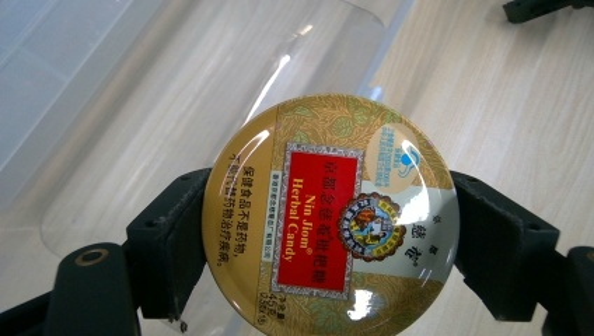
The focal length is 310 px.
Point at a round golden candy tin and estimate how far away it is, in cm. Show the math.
Pixel: (331, 224)
Endpoints: (203, 214), (457, 214)
Span in pixels = 457 − 203 = 254 px
Actual span ≈ 6.7 cm
Depth = focal length × actual span ÷ span in pixels = 310 × 6.7 ÷ 254 = 8.2 cm
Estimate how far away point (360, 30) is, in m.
0.272
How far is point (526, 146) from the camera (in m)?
0.247
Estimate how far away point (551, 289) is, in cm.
6.5
